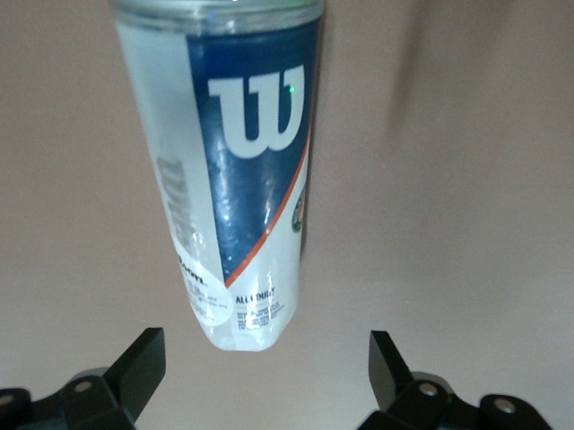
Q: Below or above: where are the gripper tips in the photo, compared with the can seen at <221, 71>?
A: Below.
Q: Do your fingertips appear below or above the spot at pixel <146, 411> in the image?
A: Above.
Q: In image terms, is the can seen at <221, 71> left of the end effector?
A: Yes.
